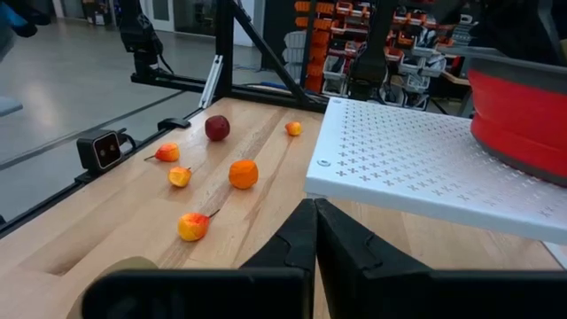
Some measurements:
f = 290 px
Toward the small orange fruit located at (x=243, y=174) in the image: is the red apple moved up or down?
down
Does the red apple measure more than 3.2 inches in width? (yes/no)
no
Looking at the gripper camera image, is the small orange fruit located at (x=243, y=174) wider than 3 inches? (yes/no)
no
